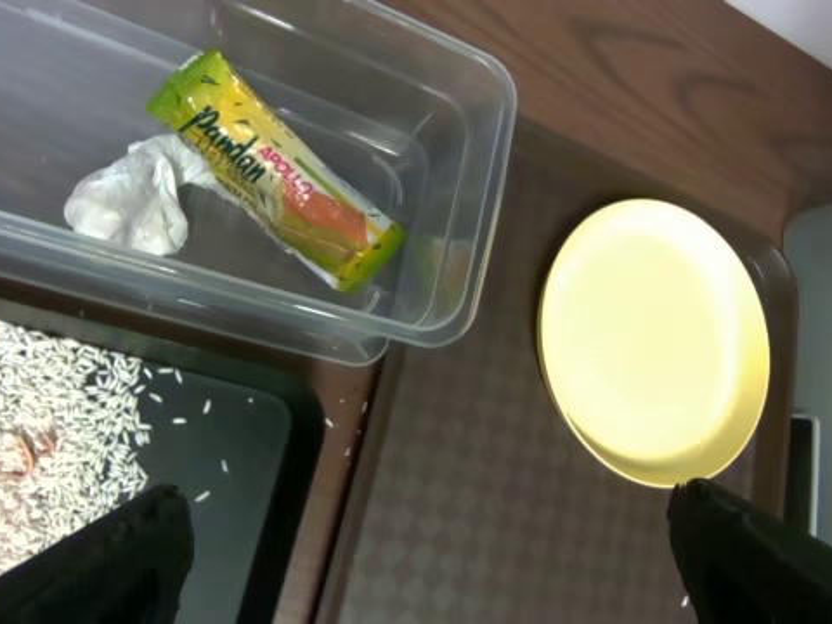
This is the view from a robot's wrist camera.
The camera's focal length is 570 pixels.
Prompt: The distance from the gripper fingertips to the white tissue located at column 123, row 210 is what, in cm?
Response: 21.6 cm

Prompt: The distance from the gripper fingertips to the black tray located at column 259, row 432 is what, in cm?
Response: 21.2 cm

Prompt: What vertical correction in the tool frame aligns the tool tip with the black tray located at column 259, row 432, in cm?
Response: down 10.9 cm

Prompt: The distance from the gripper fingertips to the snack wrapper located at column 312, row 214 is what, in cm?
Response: 22.7 cm

